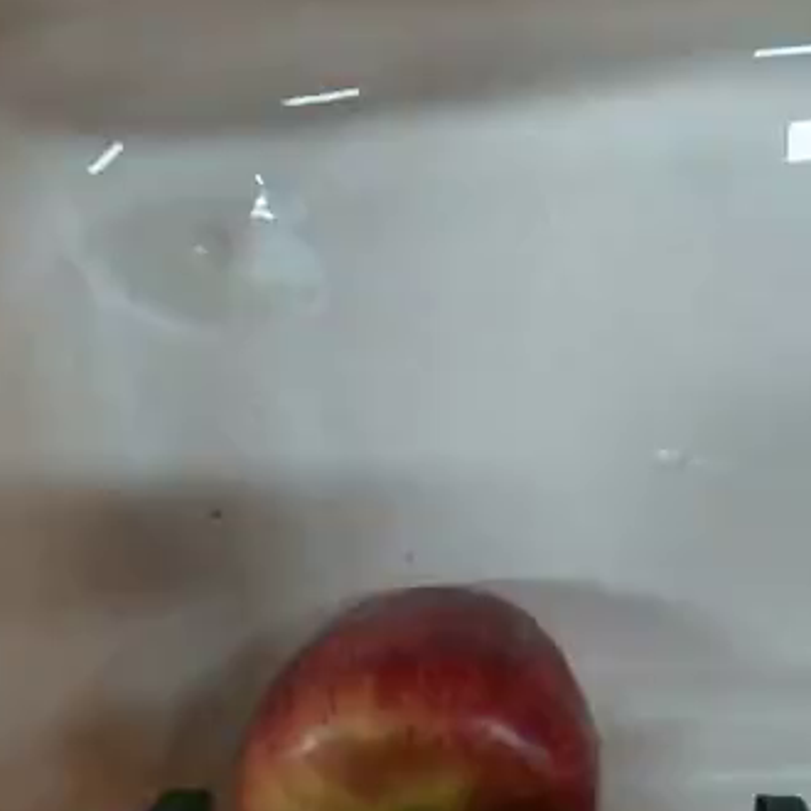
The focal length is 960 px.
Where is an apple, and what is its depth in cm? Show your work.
Position in the image: (419, 758)
Opposite edges: (239, 785), (595, 785)
Apparent size = 595 - 239 = 356 px
Actual size ~ 6.8 cm
Distance = focal length * actual size / apparent size = 960 * 6.8 / 356 = 18.3 cm
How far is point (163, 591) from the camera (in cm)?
23.7
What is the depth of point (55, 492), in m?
0.233
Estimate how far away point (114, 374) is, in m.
0.226
